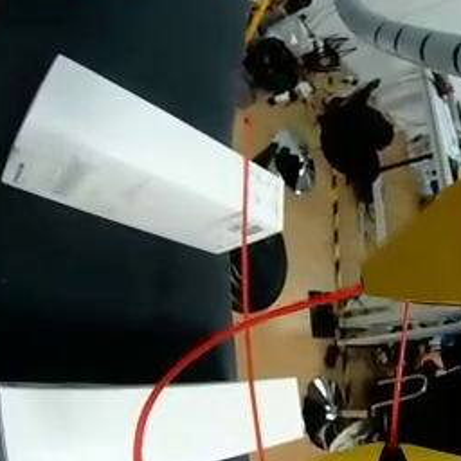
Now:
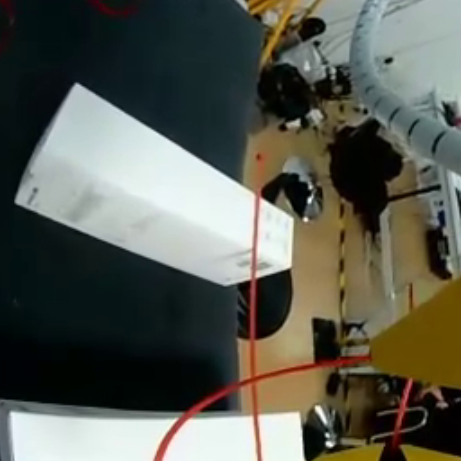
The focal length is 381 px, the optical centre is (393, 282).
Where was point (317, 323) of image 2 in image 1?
[314, 295]
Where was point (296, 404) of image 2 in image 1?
[293, 369]
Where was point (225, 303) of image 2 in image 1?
[218, 273]
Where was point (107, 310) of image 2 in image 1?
[98, 284]
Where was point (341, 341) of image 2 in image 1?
[338, 312]
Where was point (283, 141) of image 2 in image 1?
[272, 115]
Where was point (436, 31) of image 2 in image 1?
[424, 1]
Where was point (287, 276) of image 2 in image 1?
[280, 244]
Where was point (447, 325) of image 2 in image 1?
[449, 232]
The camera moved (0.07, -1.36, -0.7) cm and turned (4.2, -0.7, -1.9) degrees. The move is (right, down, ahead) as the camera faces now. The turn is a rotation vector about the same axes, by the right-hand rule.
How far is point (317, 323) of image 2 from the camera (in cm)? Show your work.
Same point in image 1: (314, 295)
Lens distortion: small
With the camera's turn undone = (314, 295) rotated by (-4.2, 0.7, 1.9) degrees = (318, 320)
Shift in y = 320 − 323 = -3 px, too small to triangulate
Estimated depth ≈ 190.6 cm
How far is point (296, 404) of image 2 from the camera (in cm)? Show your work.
Same point in image 1: (293, 369)
Lens distortion: too large to triangulate
Estimated depth ≈ 163.7 cm
